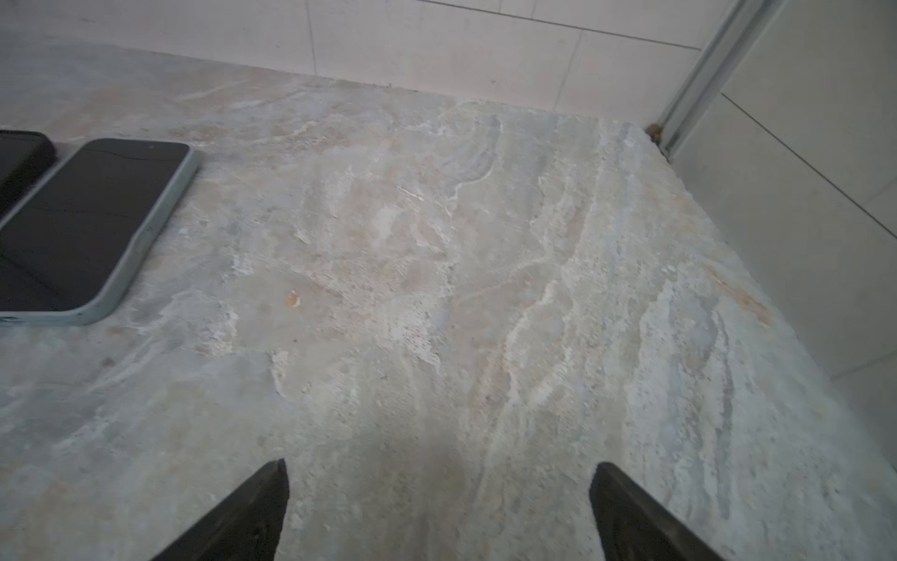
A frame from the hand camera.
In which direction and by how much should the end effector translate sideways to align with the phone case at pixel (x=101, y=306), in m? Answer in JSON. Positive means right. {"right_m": -0.171}
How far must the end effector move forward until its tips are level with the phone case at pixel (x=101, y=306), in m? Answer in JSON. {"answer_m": 0.086}
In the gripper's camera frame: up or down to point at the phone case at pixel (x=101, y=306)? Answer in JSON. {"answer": "up"}
